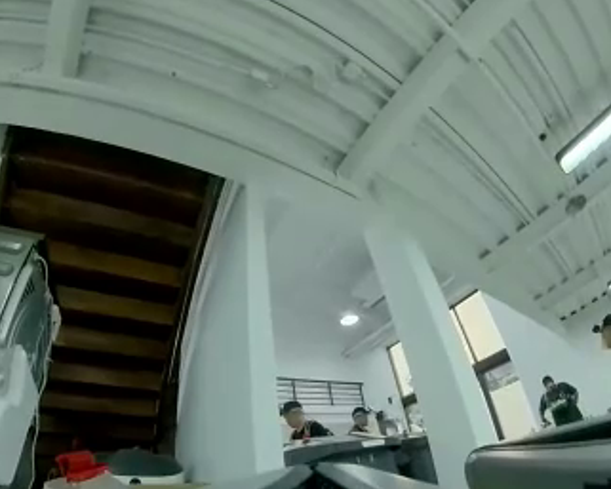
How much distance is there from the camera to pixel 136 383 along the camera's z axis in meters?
1.67

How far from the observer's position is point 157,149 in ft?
4.50

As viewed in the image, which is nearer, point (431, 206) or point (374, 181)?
point (374, 181)

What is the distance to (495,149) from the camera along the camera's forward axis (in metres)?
1.87

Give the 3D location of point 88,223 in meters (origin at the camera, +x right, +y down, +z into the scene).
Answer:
(-1.207, -0.181, 1.438)

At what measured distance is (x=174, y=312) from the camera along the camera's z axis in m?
1.76

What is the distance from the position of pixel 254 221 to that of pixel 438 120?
1.28 m

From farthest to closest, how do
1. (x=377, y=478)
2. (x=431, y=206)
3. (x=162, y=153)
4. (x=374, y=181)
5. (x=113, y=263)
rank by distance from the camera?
(x=431, y=206)
(x=374, y=181)
(x=113, y=263)
(x=162, y=153)
(x=377, y=478)

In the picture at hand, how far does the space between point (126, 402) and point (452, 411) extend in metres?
2.15

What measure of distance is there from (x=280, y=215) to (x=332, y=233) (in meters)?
1.01

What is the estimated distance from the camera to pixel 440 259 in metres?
2.36

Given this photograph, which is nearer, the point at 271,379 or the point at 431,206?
the point at 271,379

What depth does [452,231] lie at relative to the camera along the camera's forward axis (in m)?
2.40

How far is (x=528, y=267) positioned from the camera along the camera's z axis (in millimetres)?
2937

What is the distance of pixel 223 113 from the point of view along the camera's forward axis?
1.55m

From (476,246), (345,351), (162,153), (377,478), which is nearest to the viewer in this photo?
(377,478)

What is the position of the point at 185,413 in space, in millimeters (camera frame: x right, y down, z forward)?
(-853, 1134, 1660)

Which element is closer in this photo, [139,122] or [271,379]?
[271,379]

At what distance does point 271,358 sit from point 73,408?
5.826ft

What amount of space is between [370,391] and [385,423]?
18.234 feet

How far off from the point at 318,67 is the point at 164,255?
4.488 ft

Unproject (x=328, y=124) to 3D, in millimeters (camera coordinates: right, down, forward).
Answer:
(129, -701, 1700)

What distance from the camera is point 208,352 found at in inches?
55.57
